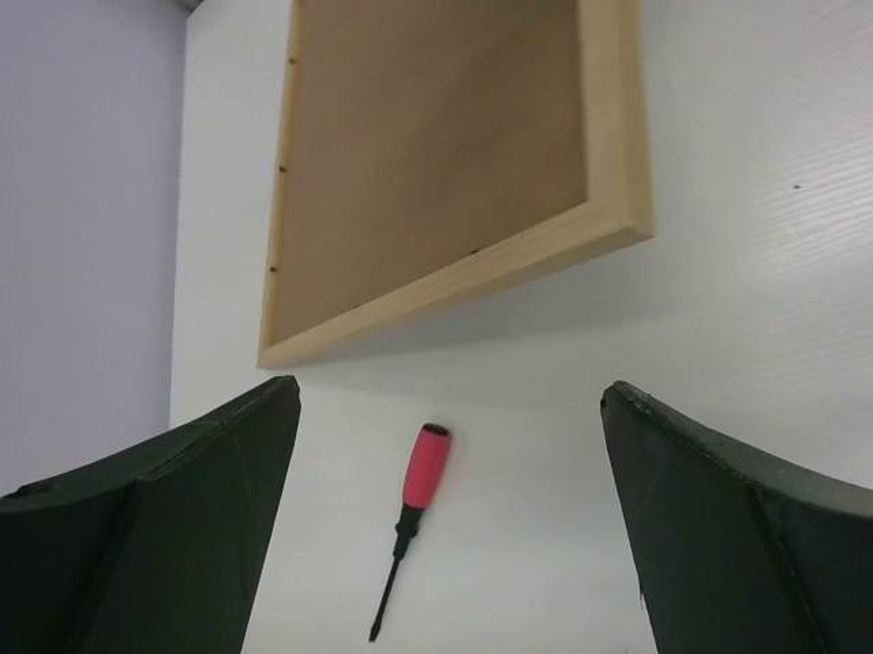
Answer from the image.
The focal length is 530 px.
depth of the black shaft at x=377, y=623
Options: 22.9 inches | 14.8 inches
14.8 inches
What direction, left or right, puts the gripper in line with the brown backing board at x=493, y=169?
Options: left | right
right
remaining fingertip advance to the brown backing board?
Options: 5.6 inches | 31.2 inches | 9.9 inches | 17.6 inches
5.6 inches
How far apart are the fingertips and the screwdriver?
Options: 3.1 inches | 8.7 inches | 14.6 inches | 5.2 inches
8.7 inches
how much left or right till im lined up with the black shaft at x=377, y=623
Options: right 1.9 inches | left 1.9 inches
left 1.9 inches
